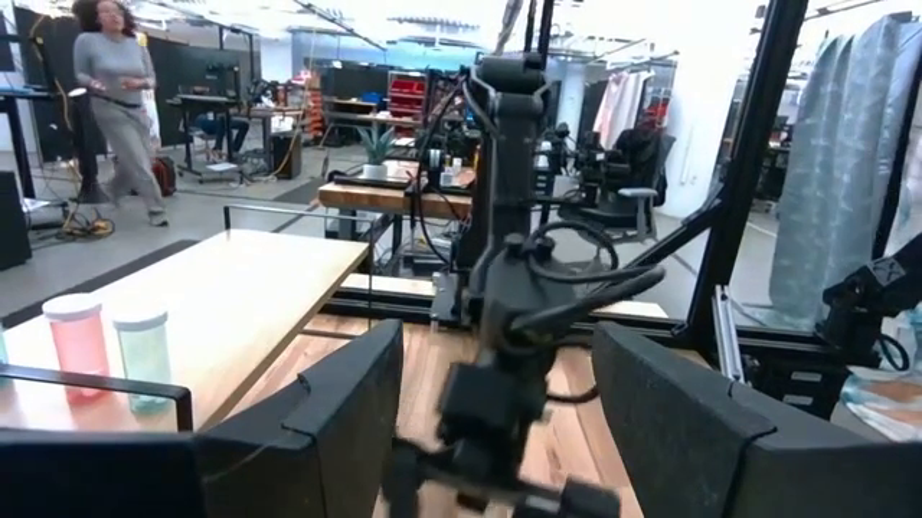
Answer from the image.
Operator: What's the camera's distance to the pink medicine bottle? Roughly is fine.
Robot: 26 centimetres
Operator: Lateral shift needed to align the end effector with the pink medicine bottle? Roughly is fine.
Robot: left by 23 centimetres
